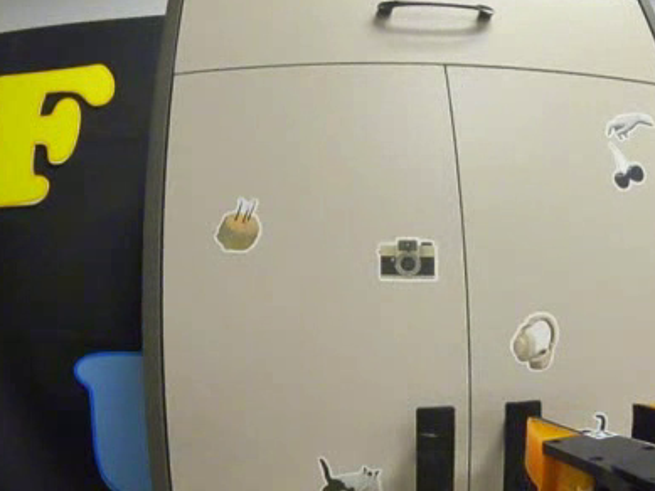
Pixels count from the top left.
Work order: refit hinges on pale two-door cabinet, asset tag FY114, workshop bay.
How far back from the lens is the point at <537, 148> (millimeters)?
485 mm
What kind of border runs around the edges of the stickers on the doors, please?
A white outline
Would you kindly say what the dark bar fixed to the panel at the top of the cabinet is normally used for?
It is a handle, normally used for pulling the drawer or panel open.
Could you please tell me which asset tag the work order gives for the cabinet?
The work order gives the asset tag as FY114.
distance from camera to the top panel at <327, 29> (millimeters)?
512 mm
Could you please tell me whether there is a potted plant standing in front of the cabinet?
No, there is no potted plant in front of the cabinet.
